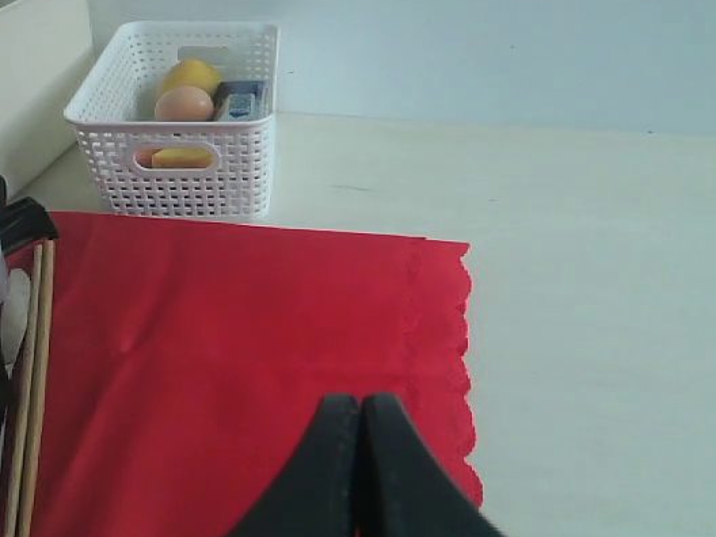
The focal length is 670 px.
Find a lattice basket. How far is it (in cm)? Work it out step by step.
Pixel: (109, 148)
Opposite edges: (65, 115), (274, 123)
Size in the image = sqrt((274 - 65)^2 + (123 - 115)^2) = 209 px
True size: about 14.6 cm
Depth = focal length * true size / size in the image = 670 * 14.6 / 209 = 46.8 cm
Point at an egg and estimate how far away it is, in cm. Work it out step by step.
Pixel: (182, 103)
Opposite edges: (156, 103), (212, 103)
Size in the image = 212 - 156 = 56 px
True size: about 4.9 cm
Depth = focal length * true size / size in the image = 670 * 4.9 / 56 = 58.6 cm
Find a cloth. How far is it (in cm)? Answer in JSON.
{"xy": [202, 336], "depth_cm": 41.7}
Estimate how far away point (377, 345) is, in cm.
41.4
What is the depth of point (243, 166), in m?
0.495
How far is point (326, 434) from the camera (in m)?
0.099
